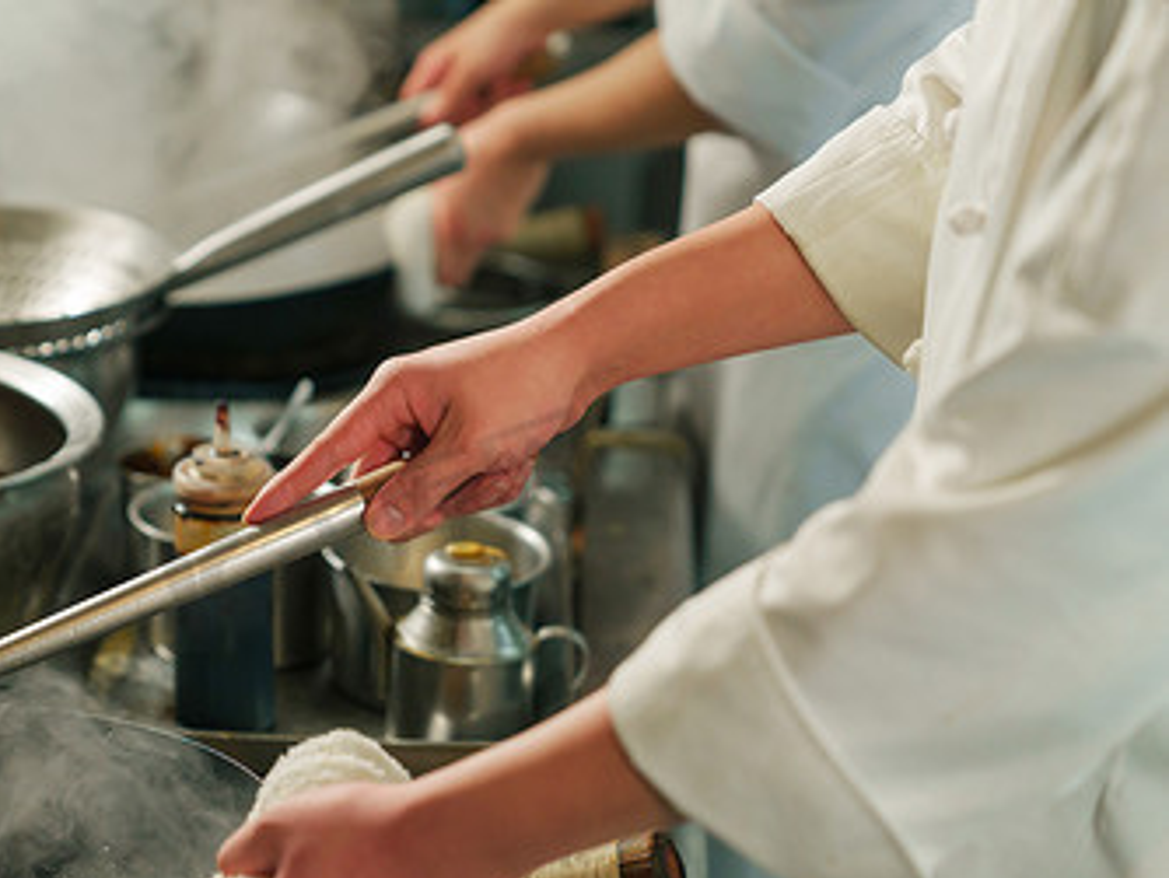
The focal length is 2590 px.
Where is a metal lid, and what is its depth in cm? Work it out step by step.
Location: (467, 575)
Edge pixels: (425, 571), (509, 578)
Apparent size = sqrt((509 - 425)^2 + (578 - 571)^2) = 84 px
True size ≈ 4.6 cm
Distance from the camera = focal length * true size / apparent size = 2590 * 4.6 / 84 = 141.8 cm
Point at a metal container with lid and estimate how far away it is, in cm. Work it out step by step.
Location: (467, 652)
Edge pixels: (449, 739), (484, 543)
Apparent size = sqrt((484 - 449)^2 + (739 - 543)^2) = 199 px
True size ≈ 10.8 cm
Distance from the camera = focal length * true size / apparent size = 2590 * 10.8 / 199 = 140.6 cm
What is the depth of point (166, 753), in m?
1.25
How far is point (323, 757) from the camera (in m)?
1.13
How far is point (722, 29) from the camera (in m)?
1.69
